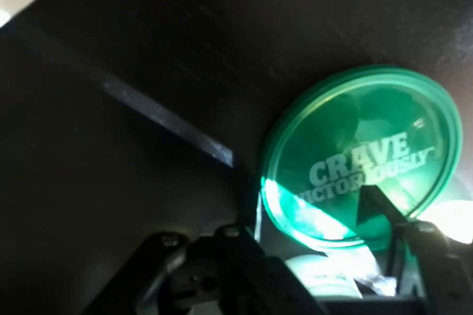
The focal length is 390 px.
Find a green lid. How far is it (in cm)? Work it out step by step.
Pixel: (366, 132)
Opposite edges: (283, 231), (433, 81)
Size in the image = sqrt((433 - 283)^2 + (231 - 81)^2) = 212 px
Real size: about 8.6 cm
Depth = focal length * real size / size in the image = 390 * 8.6 / 212 = 15.8 cm
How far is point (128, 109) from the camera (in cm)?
13.7
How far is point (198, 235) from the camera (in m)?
0.173
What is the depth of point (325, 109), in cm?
14.9
